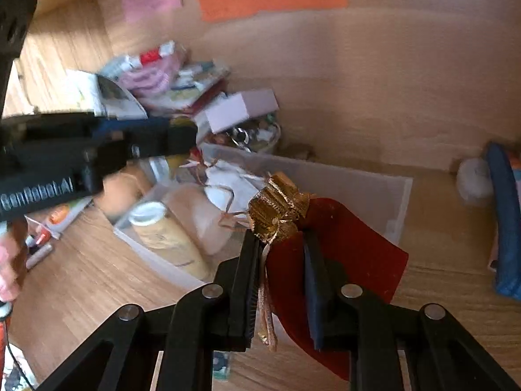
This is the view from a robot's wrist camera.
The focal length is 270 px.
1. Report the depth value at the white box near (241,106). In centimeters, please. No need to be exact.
33 centimeters.
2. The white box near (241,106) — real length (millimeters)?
96 millimeters.
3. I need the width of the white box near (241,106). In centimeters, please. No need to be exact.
4 centimeters.
